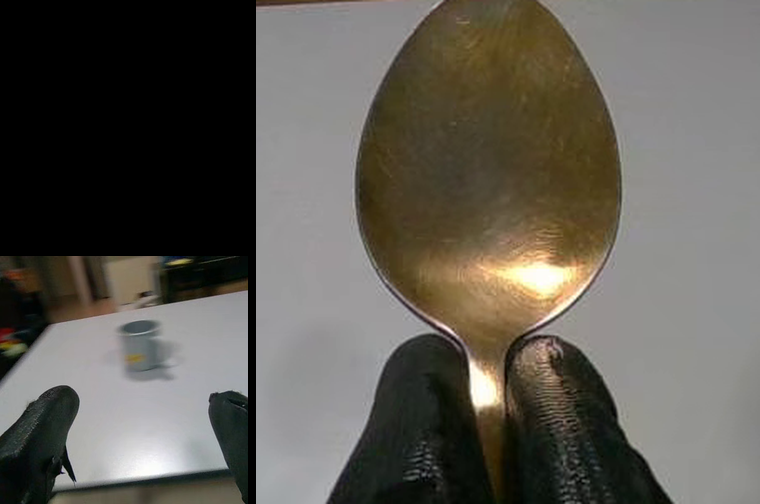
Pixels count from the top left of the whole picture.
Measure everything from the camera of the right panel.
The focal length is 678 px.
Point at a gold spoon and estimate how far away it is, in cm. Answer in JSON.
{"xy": [489, 190], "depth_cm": 11.4}
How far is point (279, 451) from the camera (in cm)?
23.8
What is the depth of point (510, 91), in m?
0.116
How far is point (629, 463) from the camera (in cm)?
7.0
